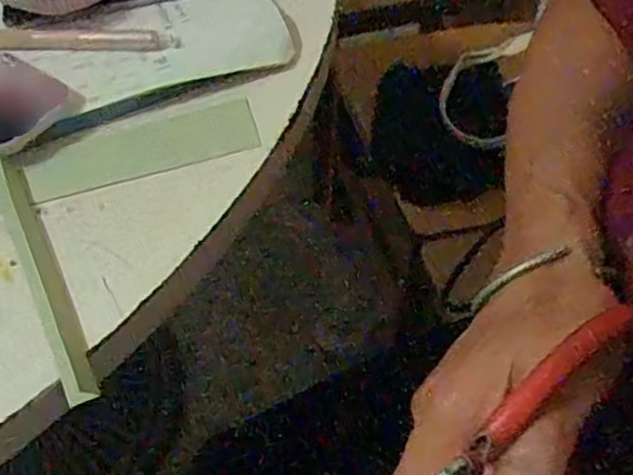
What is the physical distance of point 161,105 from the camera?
38.0cm

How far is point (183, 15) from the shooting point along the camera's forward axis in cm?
42.4

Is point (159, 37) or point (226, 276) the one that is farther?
point (159, 37)

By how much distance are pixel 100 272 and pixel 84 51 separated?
0.168 m

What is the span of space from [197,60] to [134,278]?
0.158 metres

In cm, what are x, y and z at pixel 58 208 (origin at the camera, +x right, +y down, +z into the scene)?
(-13.9, -1.6, 33.5)

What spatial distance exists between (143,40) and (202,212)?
0.468 ft

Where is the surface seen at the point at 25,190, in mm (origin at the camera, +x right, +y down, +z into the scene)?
(-160, -26, 339)

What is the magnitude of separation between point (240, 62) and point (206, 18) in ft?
0.161

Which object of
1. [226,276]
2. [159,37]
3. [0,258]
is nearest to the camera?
[0,258]

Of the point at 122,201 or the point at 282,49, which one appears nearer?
the point at 122,201

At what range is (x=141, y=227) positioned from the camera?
12.64 inches

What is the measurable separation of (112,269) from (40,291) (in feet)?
0.118

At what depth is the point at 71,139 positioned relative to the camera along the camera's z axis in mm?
361

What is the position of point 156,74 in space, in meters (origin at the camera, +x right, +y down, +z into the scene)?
(-0.098, -0.099, 0.387)

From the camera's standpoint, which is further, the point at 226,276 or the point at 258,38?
the point at 258,38

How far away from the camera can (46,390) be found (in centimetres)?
26.5

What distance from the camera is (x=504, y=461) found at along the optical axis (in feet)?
0.684

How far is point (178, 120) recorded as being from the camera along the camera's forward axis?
1.251 ft

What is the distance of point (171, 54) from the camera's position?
39.6 centimetres

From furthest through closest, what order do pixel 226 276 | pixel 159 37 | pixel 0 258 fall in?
1. pixel 159 37
2. pixel 226 276
3. pixel 0 258

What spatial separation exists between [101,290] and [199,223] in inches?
2.31

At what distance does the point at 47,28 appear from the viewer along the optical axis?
0.402 m
